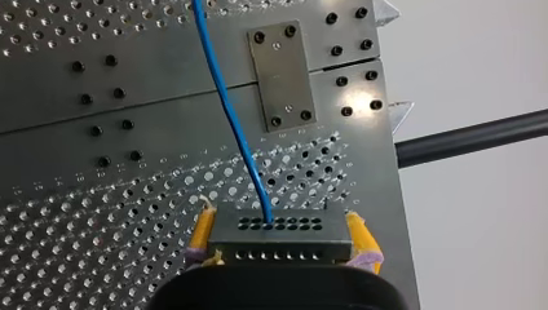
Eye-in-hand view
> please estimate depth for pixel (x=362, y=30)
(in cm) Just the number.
38.3
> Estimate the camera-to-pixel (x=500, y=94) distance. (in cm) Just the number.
42.6
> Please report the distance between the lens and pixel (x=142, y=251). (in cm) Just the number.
39.5
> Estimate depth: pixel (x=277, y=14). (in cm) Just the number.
37.5
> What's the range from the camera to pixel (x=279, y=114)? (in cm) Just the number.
38.3
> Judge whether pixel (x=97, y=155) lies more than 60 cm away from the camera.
No.
